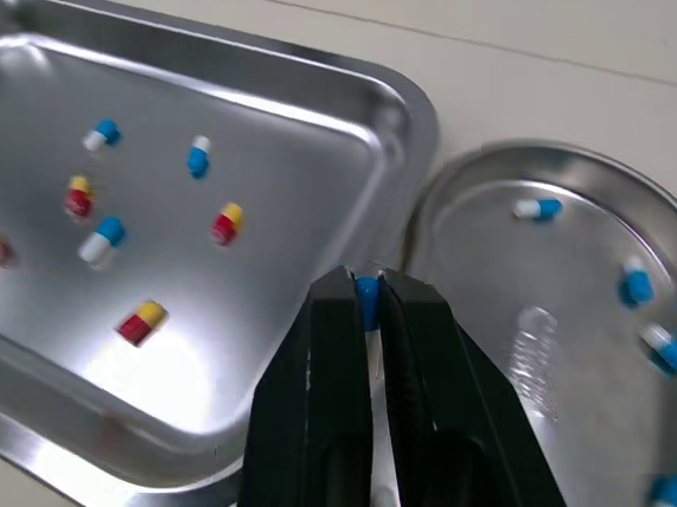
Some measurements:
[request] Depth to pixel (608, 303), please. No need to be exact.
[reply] 0.18 m or so.
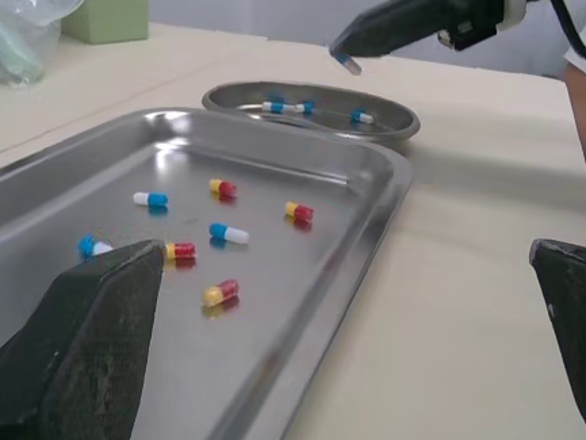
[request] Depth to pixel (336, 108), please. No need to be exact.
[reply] 0.48 m or so.
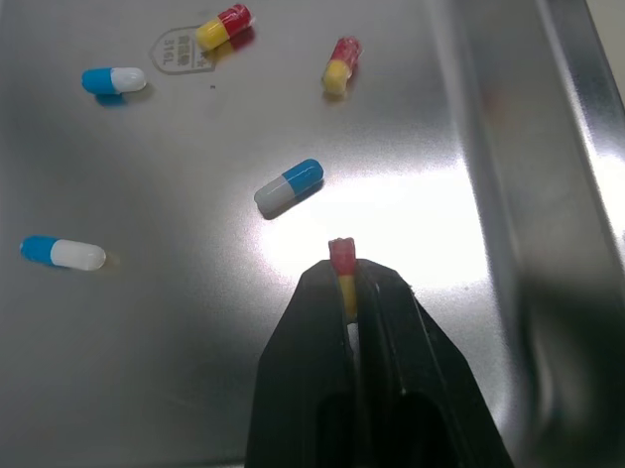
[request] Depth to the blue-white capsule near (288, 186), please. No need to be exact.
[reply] 0.11 m or so.
